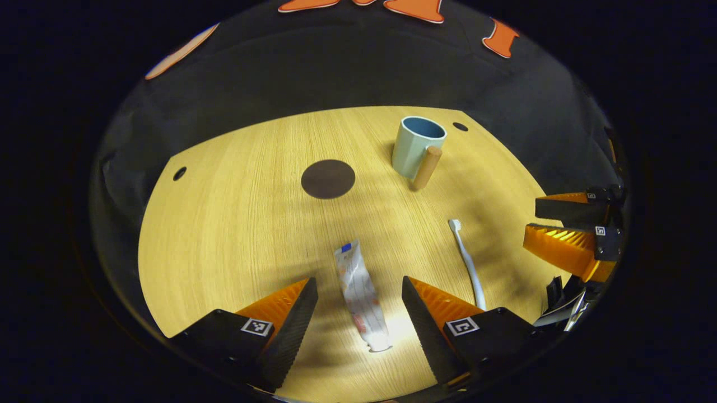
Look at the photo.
Q1. The desktop at column 234, row 224 is how far from the camera?
A1. About 9.0 in.

Q2. distance camera the surface at column 381, row 116
A2. About 15.7 in.

Q3. Less than 5.5 in from the camera: is that where the dark round coaster at column 329, row 178 is? Reply YES or NO.
A3. NO.

Q4. How much distance separates the camera from the surface at column 412, row 202?
A4. About 10.6 in.

Q5. distance from the desktop at column 234, row 224 to the dark round coaster at column 329, row 178?
A5. About 6.9 in.

Q6. Camera distance of the surface at column 296, row 198?
A6. About 10.3 in.

Q7. Using depth, how far is the surface at column 412, row 202 from the surface at column 270, row 235?
A7. About 8.5 in.

